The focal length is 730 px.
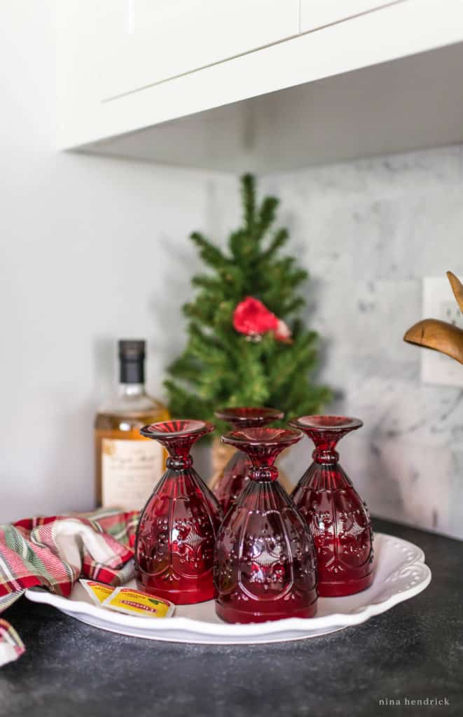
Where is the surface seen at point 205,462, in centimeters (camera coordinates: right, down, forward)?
(-5, 18, 129)

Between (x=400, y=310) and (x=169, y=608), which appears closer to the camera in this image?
(x=169, y=608)

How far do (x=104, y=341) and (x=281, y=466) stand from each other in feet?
1.26

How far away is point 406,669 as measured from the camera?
0.63 metres

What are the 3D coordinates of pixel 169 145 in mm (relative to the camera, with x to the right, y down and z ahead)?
(-85, -294, 1009)

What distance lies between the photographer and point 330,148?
1020 mm

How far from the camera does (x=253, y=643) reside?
26.0 inches

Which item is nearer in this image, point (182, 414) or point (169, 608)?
point (169, 608)

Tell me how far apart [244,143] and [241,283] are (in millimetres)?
205

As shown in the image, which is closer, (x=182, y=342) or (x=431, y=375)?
(x=431, y=375)

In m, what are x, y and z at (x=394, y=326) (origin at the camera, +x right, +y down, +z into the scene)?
(0.24, -0.05, 1.06)

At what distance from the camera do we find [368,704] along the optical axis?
22.8 inches

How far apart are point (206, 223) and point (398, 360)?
416mm

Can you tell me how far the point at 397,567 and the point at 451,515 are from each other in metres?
0.22

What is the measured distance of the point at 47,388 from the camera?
3.43ft

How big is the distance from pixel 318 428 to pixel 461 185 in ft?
1.40

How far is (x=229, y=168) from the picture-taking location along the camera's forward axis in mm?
1204

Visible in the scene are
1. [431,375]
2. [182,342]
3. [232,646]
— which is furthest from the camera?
[182,342]

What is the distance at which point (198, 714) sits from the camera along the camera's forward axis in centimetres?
56

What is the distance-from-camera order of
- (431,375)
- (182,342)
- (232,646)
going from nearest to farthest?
1. (232,646)
2. (431,375)
3. (182,342)

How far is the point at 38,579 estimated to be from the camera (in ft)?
2.37

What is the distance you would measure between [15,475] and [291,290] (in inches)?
19.1

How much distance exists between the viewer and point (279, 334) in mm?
1055
